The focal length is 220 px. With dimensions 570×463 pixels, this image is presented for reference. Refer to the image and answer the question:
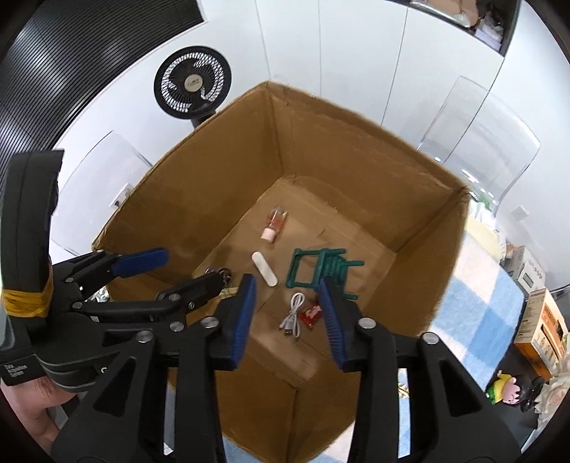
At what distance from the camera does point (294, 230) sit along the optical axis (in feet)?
1.233

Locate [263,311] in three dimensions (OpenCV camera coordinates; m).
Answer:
(-0.035, 0.135, 0.324)

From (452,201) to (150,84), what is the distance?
3.934ft

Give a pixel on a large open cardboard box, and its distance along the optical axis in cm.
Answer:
(342,135), 24.5 cm

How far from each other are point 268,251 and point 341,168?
0.582 feet

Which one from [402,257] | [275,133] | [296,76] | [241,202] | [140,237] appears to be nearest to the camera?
[140,237]

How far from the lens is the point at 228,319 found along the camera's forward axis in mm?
83

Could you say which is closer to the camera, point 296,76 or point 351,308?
point 351,308

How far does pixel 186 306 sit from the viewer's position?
111mm

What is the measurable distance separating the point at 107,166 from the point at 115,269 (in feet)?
2.494

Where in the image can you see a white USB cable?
(293, 315)

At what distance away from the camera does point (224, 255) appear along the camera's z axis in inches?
14.52

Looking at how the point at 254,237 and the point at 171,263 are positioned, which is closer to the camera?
the point at 171,263

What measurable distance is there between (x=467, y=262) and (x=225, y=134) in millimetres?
482

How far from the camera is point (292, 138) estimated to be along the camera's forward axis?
0.314m

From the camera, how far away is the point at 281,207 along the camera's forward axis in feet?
1.300

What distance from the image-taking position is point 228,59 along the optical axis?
39.18 inches

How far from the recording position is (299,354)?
291mm

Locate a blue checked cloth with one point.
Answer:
(481, 296)

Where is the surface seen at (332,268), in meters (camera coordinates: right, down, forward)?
(0.069, 0.063, 0.313)
